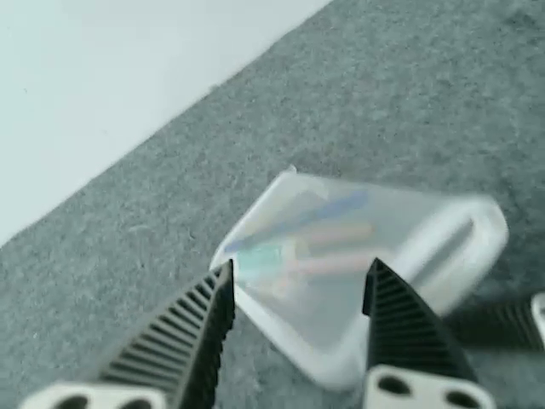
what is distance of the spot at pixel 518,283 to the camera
26.1 cm.
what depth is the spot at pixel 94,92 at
40.0 cm.
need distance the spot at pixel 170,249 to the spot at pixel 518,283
28.4 cm.
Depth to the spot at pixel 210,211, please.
37.0 cm.
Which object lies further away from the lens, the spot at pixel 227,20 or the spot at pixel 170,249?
The spot at pixel 227,20.
